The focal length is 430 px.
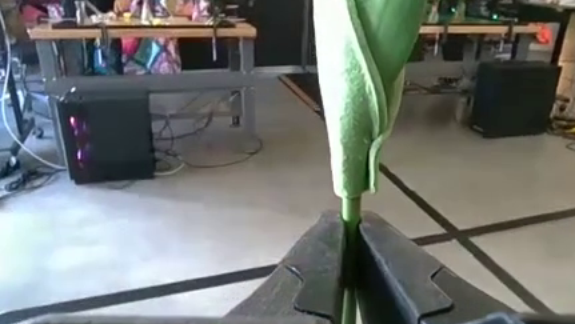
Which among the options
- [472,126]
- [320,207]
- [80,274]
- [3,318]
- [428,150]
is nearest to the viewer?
[3,318]

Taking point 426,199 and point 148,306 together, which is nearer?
point 148,306

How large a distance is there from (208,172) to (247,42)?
2.864 feet

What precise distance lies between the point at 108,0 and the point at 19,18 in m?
0.53

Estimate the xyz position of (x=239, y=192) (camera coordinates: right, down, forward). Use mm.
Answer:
(-274, 178, 2541)

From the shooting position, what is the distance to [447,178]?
2735 mm

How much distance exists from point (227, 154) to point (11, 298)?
1.58m

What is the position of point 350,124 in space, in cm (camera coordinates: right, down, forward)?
(1.3, -0.8, 8.9)

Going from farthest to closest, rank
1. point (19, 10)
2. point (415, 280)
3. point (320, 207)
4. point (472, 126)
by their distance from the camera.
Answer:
point (472, 126)
point (19, 10)
point (320, 207)
point (415, 280)

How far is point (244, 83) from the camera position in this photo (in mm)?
2937

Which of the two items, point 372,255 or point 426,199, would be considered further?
point 426,199

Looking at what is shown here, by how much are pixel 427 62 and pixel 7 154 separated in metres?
3.10

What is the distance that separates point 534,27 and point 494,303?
13.133 ft

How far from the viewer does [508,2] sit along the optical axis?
11.677 feet

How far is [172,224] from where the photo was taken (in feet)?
7.28

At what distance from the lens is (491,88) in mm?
3316

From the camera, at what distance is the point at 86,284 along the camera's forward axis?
5.919 ft

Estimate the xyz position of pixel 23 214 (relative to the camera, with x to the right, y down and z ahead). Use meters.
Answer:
(-1.364, 0.270, 2.308)

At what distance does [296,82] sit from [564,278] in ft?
11.57

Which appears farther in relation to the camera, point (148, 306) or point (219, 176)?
point (219, 176)

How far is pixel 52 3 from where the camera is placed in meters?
2.67

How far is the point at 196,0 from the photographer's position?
3157 mm

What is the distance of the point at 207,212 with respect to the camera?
2.33 meters
